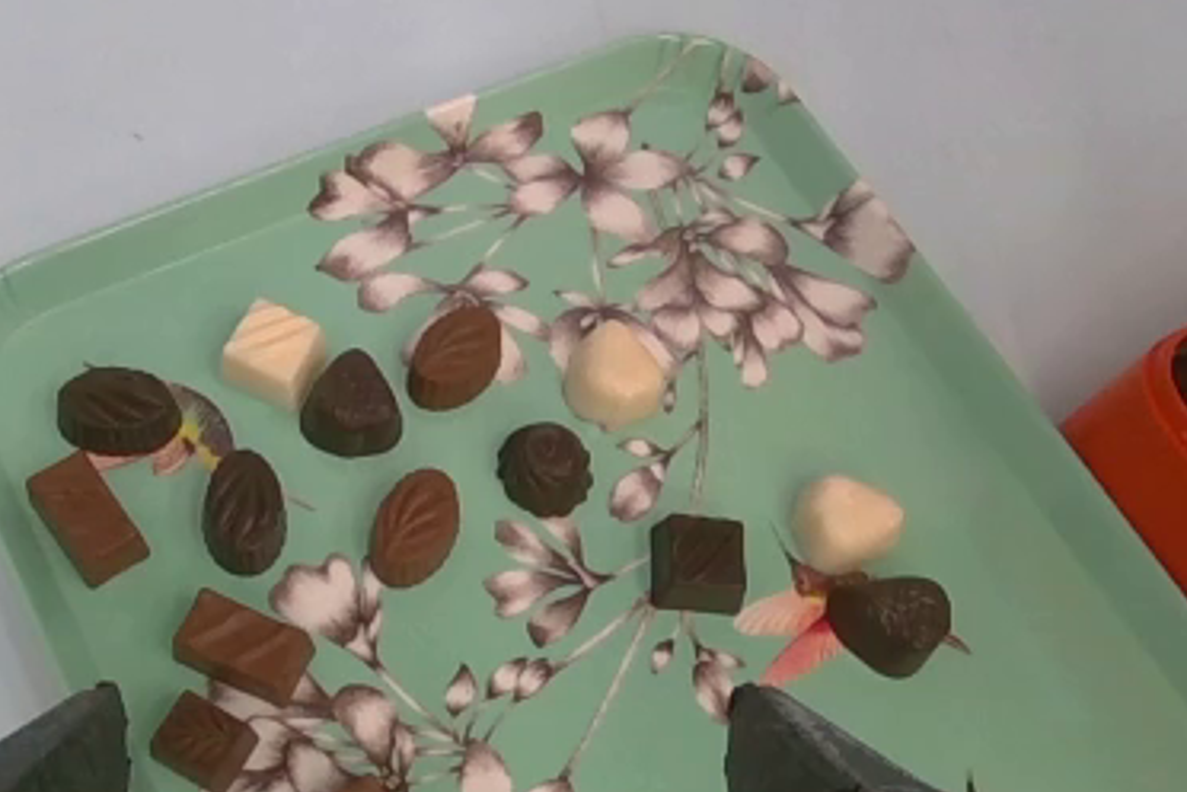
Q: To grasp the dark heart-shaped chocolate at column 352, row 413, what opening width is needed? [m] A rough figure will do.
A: 0.03 m
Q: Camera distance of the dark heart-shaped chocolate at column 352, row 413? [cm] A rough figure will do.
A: 37 cm
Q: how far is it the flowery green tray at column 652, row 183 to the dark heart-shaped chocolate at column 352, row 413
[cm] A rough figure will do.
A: 15 cm
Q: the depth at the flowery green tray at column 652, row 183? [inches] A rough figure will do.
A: 17 in
